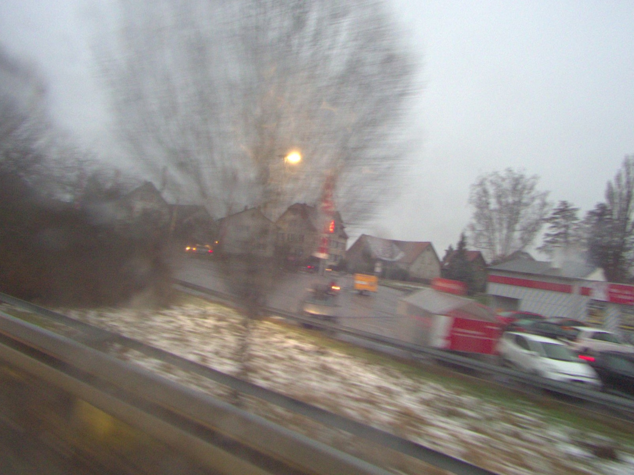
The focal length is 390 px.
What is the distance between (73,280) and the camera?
649 inches

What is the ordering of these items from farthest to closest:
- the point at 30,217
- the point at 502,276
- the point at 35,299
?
the point at 502,276 → the point at 30,217 → the point at 35,299

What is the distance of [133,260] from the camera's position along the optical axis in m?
19.1

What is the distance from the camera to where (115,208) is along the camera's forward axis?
18784 mm

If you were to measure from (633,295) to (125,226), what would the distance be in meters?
36.9

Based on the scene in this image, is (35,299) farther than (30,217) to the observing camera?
No

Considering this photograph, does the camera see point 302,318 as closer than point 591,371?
No

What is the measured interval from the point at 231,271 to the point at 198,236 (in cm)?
86

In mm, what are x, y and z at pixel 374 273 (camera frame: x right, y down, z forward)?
(5648, 3420, 38105)

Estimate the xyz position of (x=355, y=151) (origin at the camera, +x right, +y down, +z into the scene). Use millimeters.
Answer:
(518, -1115, 5285)

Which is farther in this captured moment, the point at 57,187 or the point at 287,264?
the point at 57,187

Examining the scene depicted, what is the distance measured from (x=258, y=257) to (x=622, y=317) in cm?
3613

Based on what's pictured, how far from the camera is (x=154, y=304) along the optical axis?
18289 millimetres

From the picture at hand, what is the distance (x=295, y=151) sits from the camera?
592 centimetres

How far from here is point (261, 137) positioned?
5157mm

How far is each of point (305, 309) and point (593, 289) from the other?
1096 inches

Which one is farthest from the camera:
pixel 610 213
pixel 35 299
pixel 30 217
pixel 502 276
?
pixel 610 213

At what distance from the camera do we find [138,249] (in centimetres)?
1998

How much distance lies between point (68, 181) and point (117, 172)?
4667 millimetres

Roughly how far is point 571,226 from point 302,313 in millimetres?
67078

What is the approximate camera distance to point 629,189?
74387 mm

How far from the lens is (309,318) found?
1749cm

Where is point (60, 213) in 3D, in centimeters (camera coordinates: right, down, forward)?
(-1300, -114, 2038)
